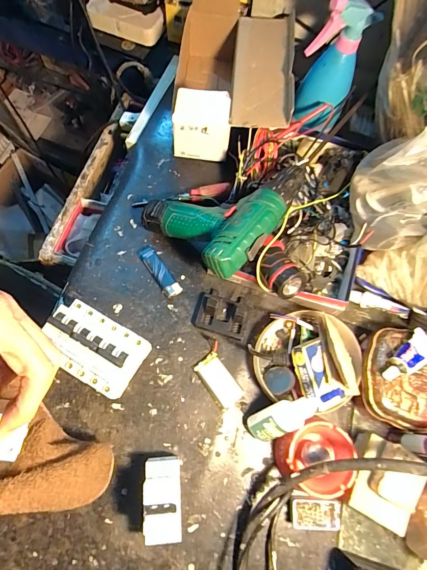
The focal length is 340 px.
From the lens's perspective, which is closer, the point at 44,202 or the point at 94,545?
the point at 94,545

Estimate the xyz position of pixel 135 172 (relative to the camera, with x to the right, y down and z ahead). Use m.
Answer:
(-0.128, -0.184, 0.558)

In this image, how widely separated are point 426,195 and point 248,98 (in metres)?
0.29

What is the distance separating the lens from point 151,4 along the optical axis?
2.082ft

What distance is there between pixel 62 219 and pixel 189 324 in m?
0.31

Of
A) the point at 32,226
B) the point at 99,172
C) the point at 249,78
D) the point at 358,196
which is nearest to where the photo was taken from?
the point at 358,196

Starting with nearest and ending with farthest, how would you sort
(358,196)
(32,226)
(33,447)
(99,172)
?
(33,447), (358,196), (99,172), (32,226)

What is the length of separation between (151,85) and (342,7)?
36.1cm

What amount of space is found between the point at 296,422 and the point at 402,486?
0.411 feet

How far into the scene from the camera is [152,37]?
25.40 inches

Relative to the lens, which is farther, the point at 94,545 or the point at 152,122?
the point at 152,122

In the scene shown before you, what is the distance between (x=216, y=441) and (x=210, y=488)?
53 millimetres

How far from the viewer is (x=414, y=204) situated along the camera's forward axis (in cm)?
40.0

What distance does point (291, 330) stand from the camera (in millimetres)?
466

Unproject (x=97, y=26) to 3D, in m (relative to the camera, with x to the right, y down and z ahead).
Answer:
(-0.223, -0.498, 0.658)

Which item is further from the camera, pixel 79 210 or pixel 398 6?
pixel 79 210

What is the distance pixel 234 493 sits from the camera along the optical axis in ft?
1.35

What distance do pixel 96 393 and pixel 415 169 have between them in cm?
47.7

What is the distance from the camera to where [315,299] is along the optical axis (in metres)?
0.46

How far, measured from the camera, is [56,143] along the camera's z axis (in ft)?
3.71

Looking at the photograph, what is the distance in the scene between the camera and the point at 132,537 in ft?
1.29

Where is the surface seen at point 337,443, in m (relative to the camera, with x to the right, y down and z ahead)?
(0.149, 0.191, 0.411)

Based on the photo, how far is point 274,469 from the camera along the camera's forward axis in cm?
42.6
